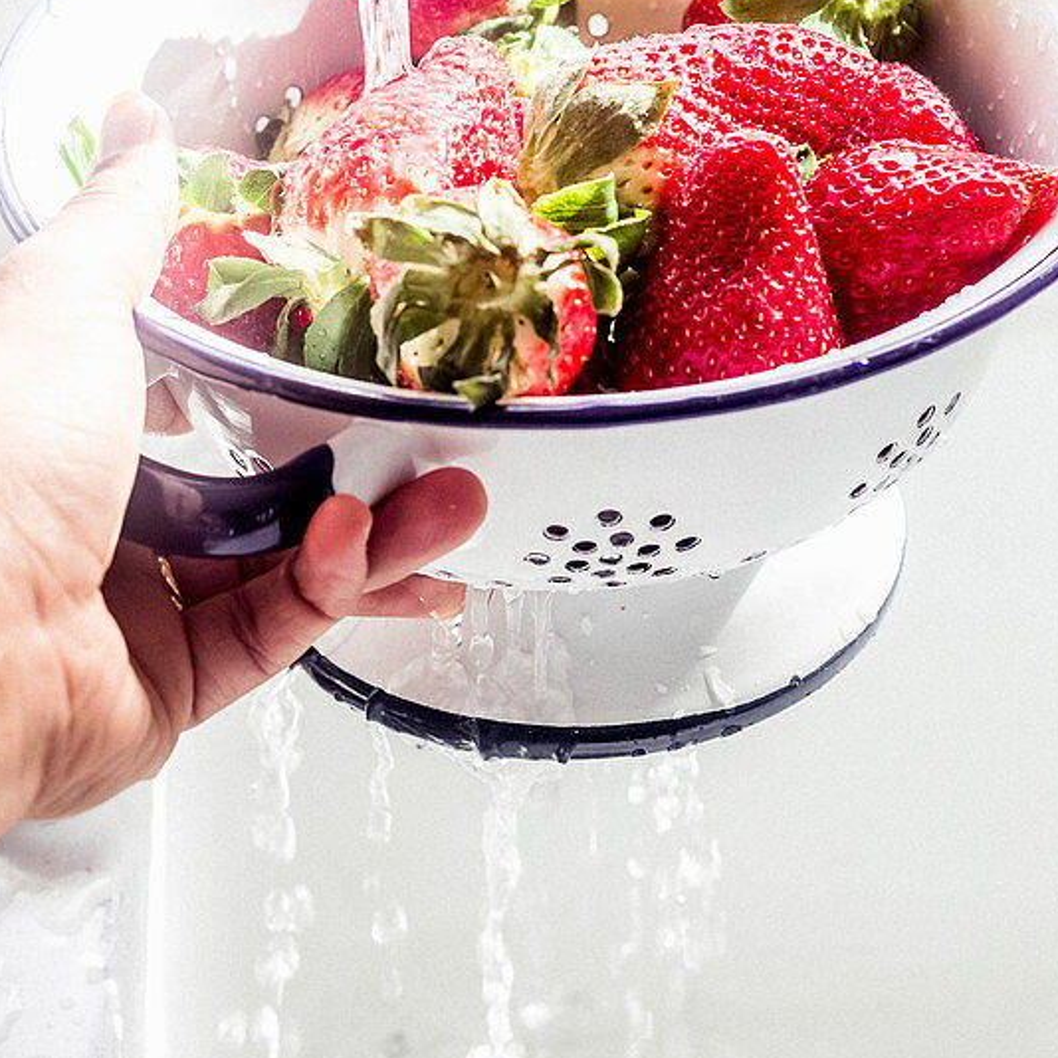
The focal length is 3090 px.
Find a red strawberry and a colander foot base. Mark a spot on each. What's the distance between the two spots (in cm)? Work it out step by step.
Red strawberry: at (732, 96), depth ≈ 53.3 cm
Colander foot base: at (625, 652), depth ≈ 57.6 cm
Difference across the image ≈ 10.4 cm
Depth difference = 57.6 - 53.3 = 4.3 cm
Total distance = √(difference across the image² + depth difference²) = √(10.4² + 4.3²) = 11.3 cm
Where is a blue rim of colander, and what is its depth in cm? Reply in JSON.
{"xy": [613, 407], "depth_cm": 46.9}
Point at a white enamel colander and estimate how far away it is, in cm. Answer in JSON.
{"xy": [571, 454], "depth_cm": 47.9}
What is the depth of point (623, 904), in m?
0.617
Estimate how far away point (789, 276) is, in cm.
49.6
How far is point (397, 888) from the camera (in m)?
0.619
